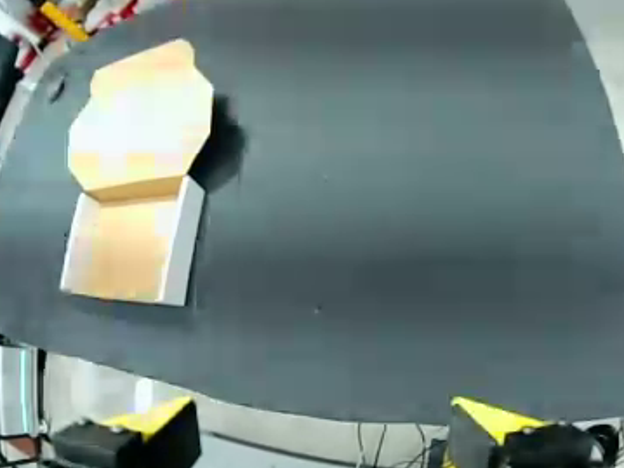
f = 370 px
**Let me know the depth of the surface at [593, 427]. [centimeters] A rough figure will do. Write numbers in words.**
seventy-six centimetres

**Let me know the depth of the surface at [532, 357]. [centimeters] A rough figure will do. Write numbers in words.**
twenty-eight centimetres

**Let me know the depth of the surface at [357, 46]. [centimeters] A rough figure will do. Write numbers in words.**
forty-four centimetres

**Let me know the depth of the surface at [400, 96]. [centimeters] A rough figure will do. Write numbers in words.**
forty centimetres

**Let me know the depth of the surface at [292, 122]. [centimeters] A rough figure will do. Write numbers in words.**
forty-two centimetres

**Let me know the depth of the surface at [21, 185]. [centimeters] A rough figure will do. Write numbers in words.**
sixty centimetres

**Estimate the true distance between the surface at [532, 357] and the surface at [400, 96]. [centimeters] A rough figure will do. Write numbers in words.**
thirty-one centimetres

